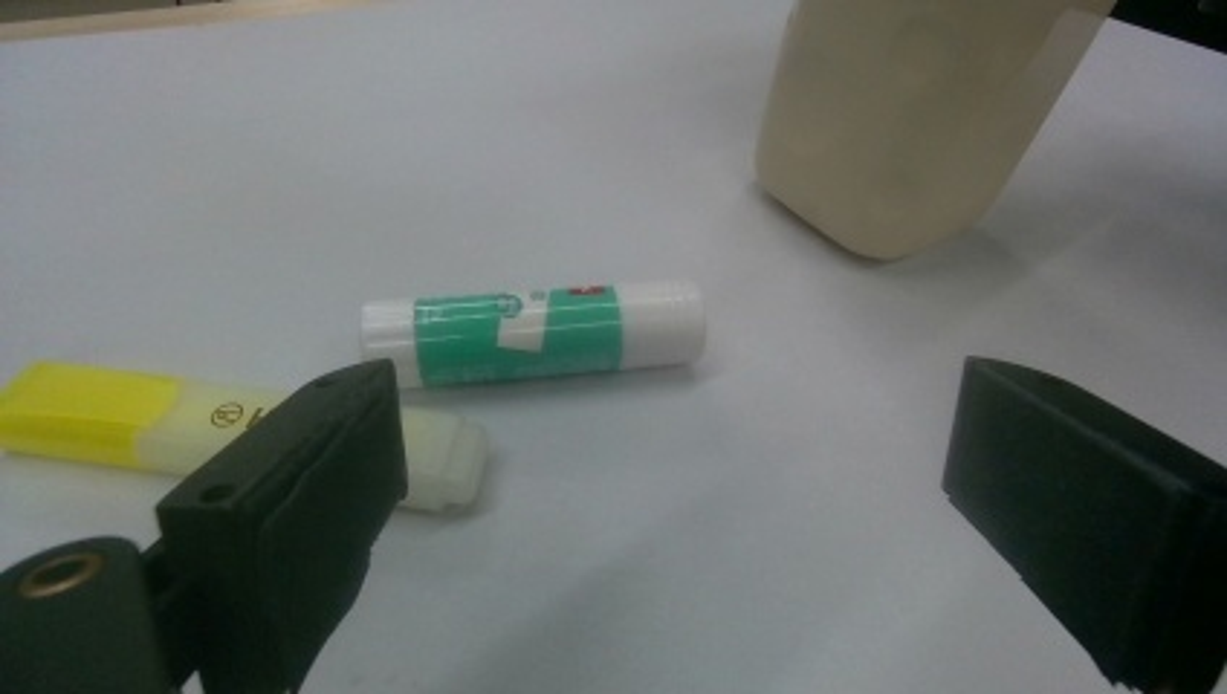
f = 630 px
To fit around the green glue stick at (499, 336), the fingers should spread 2.4 cm.
The maximum extent of the green glue stick at (499, 336) is roughly 9.5 cm.
Seen from the camera, the green glue stick at (499, 336) lies at a depth of 17.3 cm.
